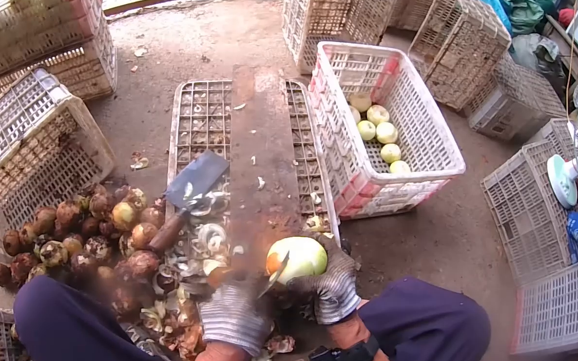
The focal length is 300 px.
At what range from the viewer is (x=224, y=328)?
0.326m

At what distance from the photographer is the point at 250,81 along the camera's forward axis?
72.1 centimetres

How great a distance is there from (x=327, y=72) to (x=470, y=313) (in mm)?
733

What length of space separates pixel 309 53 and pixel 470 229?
1046 millimetres

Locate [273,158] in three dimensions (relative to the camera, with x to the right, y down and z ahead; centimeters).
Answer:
(-3.3, -4.8, 64.2)

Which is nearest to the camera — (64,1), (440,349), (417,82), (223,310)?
(223,310)

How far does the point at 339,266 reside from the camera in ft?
1.308

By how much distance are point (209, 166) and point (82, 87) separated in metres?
0.772

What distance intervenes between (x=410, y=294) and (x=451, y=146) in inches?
19.61

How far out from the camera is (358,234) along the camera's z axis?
37.38 inches

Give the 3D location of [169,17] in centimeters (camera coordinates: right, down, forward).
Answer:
(-56.8, -83.2, 126.2)

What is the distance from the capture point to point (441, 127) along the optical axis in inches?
33.54

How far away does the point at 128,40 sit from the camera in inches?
45.74

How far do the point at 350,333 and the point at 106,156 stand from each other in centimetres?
88.3

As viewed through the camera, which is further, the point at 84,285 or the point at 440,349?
the point at 84,285

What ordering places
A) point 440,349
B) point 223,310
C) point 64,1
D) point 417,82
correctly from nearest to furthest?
point 223,310 < point 440,349 < point 64,1 < point 417,82

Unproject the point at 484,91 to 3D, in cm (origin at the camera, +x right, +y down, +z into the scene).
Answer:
(99.0, -43.2, 121.3)

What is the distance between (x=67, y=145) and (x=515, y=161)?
1.742 m

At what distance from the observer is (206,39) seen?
1.233 meters

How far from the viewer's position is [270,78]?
2.506ft

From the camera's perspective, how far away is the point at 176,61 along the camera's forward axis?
1127 mm

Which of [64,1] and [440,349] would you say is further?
[64,1]

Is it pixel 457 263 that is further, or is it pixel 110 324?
pixel 457 263
